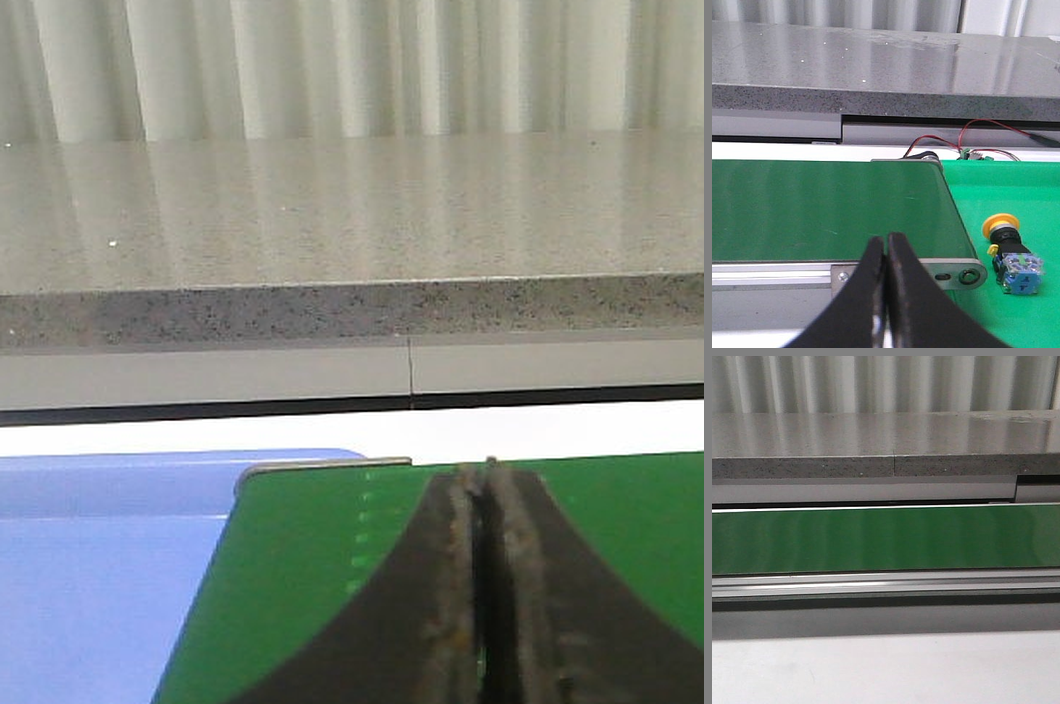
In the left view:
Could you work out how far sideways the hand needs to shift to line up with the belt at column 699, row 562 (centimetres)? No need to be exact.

8 cm to the right

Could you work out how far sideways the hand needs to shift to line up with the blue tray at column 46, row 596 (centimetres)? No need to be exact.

19 cm to the left

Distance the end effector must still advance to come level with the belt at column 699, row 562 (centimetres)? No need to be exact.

16 cm

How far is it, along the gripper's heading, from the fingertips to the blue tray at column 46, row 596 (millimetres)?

224 mm

